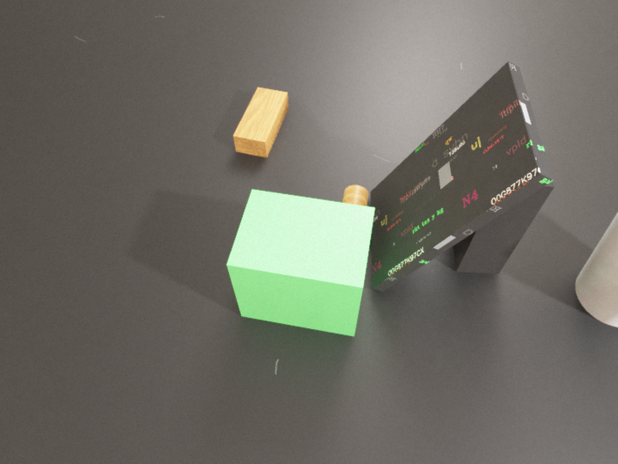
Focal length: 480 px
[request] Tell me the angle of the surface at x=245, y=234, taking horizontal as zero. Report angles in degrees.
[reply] 0 deg
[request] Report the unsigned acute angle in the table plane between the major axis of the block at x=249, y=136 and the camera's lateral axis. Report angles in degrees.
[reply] 75 deg
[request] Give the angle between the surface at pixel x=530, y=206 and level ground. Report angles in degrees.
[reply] 90 deg
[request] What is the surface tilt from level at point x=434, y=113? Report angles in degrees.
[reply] 0 deg
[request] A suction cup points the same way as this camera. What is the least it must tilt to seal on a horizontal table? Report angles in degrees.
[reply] 34 deg
